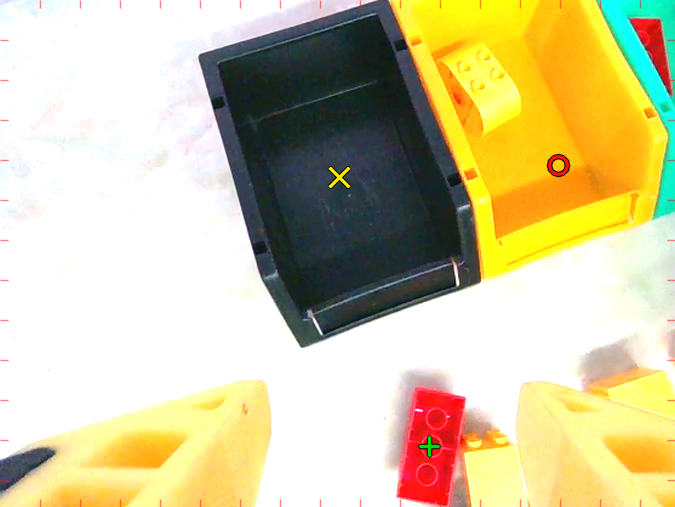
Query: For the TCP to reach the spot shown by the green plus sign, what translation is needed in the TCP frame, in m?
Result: The move that takes the tool tip to the spot shown by the green plus sign, in its own frame, is 0.022 metres right, 0.187 metres down and 0.119 metres forward.
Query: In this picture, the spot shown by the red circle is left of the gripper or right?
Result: Aligning the TCP with the spot shown by the red circle requires a shift to the right.
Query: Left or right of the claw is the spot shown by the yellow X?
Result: To line up with the spot shown by the yellow X, the gripper must shift left.
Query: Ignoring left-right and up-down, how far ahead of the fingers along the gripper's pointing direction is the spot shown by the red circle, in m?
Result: The fingertips would come level with the spot shown by the red circle after a forward move of 0.258 metres.
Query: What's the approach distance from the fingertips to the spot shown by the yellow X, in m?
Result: In the gripper's forward direction, the gap from the tips to the spot shown by the yellow X measures 0.247 metres.
